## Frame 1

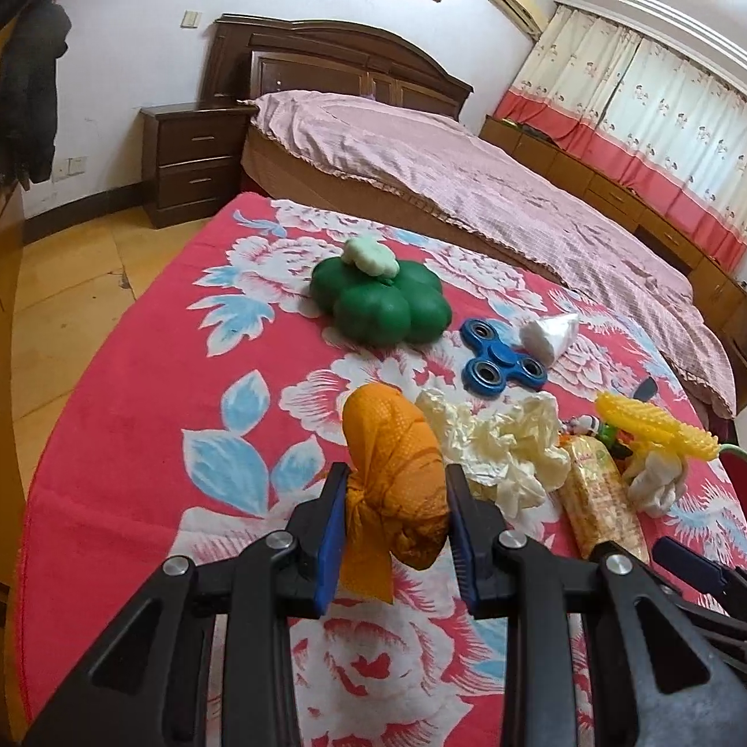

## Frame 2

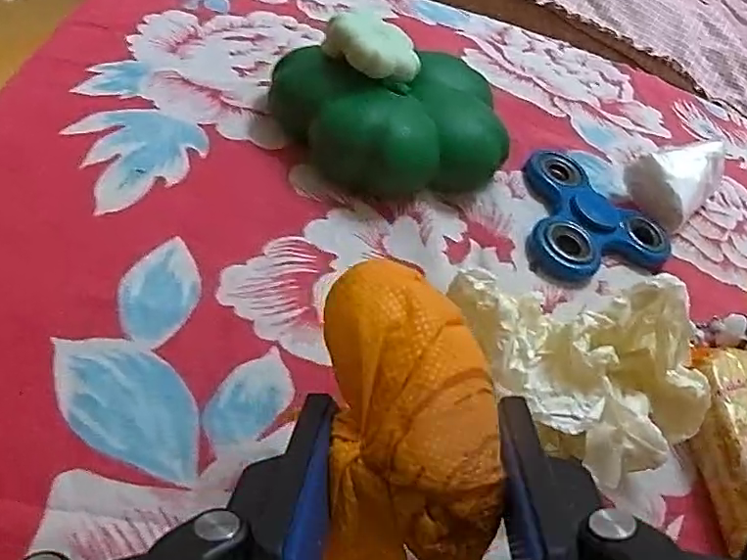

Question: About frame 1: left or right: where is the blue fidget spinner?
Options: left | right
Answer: right

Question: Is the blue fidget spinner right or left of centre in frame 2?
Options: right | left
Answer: right

